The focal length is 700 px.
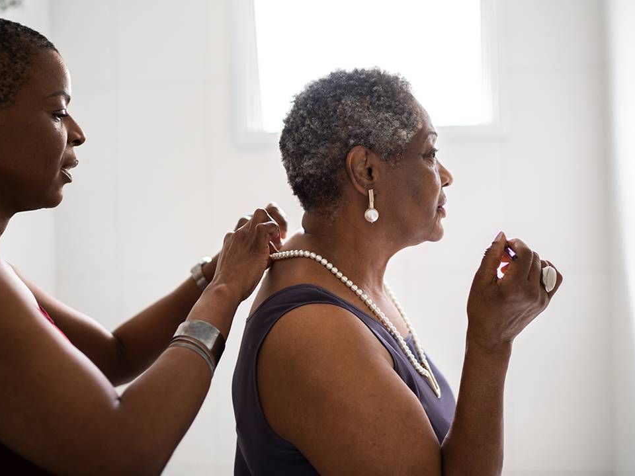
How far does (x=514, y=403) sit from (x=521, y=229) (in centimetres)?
69

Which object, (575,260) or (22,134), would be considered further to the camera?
(575,260)

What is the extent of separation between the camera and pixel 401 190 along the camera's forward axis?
4.52ft

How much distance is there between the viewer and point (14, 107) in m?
1.07

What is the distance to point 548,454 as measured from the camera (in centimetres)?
274

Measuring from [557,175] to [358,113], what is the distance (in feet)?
5.36

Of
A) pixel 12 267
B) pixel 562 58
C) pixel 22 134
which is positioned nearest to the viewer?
pixel 22 134

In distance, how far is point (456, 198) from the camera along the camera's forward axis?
2.78 m

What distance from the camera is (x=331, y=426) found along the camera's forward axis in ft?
3.50

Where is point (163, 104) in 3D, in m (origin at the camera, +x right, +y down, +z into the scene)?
(-0.65, -0.56, 2.95)

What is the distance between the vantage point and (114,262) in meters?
3.00

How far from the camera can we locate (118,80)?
298 cm

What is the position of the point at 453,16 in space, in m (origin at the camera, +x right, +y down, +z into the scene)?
(0.55, -0.90, 2.82)

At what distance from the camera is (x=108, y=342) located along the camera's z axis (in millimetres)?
1528

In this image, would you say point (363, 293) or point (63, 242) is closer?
point (363, 293)

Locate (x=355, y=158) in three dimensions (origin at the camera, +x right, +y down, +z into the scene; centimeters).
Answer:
(7, -15, 134)

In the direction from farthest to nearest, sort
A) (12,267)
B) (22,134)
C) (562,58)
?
(562,58) → (12,267) → (22,134)

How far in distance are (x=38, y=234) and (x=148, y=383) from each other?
7.11ft

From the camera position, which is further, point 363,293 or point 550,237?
point 550,237

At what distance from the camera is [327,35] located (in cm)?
291

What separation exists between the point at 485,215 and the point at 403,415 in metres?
1.80

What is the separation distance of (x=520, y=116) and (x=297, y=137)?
1626 mm

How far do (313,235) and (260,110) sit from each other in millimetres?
1611
